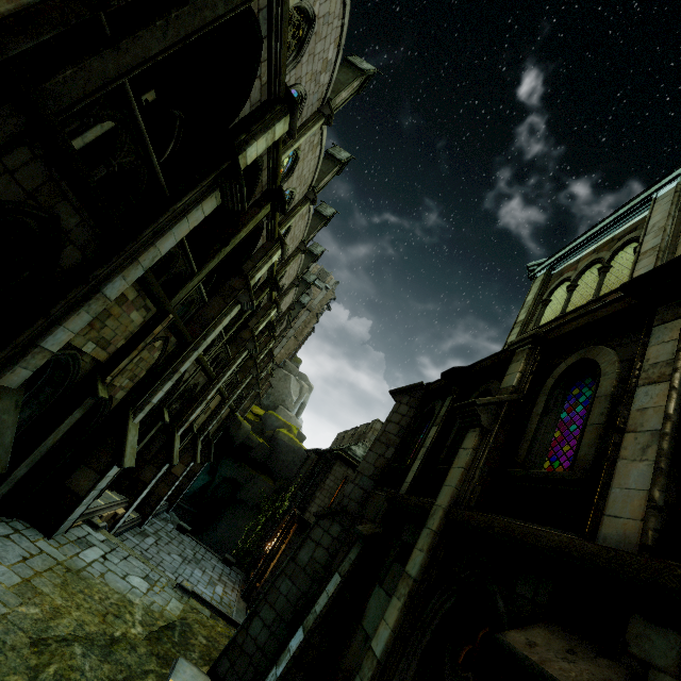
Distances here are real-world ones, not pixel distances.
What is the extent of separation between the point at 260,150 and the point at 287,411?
3729 cm

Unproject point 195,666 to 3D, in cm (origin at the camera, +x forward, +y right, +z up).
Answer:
(812, -346, -777)

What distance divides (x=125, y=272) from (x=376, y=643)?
7351 mm

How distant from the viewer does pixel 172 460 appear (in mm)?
15969

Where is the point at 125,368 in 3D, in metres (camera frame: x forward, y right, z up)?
(9.79, -6.19, -0.81)

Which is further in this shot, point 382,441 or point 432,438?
point 382,441

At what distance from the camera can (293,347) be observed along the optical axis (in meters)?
48.3

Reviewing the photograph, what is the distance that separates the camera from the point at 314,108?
16781mm

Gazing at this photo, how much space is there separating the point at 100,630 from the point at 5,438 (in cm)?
532

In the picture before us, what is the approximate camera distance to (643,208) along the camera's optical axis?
8359 millimetres

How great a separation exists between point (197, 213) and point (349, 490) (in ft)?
26.4

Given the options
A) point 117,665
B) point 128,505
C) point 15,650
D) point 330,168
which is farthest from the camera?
point 330,168

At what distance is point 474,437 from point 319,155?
20241mm

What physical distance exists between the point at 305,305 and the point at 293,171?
28.5 m

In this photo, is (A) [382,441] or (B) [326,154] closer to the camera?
(A) [382,441]

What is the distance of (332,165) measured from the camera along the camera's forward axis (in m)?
23.6

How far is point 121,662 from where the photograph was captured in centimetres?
714

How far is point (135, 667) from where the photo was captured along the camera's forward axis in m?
7.24

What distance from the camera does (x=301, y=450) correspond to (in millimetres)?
33625

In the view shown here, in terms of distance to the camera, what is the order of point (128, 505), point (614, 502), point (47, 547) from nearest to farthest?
1. point (614, 502)
2. point (47, 547)
3. point (128, 505)

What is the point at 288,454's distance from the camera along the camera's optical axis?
3369 cm

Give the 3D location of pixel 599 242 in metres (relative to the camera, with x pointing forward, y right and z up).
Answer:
(9.48, 7.21, 2.74)
